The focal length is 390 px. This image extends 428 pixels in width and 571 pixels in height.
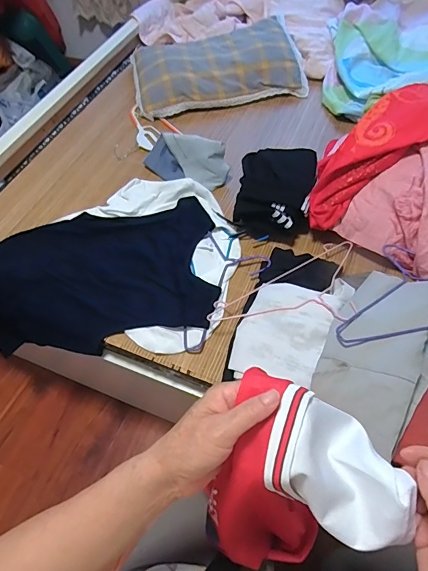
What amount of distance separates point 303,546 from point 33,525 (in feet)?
1.08

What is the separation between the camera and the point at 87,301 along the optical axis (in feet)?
2.81

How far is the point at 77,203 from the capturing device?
101.9 cm

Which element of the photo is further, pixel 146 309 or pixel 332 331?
pixel 146 309

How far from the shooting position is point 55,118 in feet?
3.82

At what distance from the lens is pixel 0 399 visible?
1162mm

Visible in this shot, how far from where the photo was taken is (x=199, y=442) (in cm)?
31.1

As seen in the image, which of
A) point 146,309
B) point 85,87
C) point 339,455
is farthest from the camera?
point 85,87

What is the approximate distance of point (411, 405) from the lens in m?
0.61

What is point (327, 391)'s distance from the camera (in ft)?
2.01

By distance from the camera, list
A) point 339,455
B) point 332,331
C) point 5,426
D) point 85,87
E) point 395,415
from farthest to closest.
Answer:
point 85,87 → point 5,426 → point 332,331 → point 395,415 → point 339,455

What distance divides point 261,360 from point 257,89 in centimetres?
91.2

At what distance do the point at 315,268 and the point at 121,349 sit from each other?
0.44 m

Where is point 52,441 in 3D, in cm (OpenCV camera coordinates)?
(-45.1, 43.6, 107.8)

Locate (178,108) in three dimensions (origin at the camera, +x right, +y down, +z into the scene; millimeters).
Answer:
(-108, -538, 1175)

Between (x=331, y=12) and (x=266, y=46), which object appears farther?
(x=331, y=12)

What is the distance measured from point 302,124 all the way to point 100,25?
1.29 meters

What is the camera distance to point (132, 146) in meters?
1.11

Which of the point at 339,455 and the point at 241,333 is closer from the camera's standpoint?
the point at 339,455

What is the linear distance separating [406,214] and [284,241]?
0.853ft

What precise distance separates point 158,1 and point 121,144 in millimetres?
811

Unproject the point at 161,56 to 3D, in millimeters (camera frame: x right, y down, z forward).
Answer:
(-163, -713, 1203)

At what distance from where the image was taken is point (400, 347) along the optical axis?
0.63 m
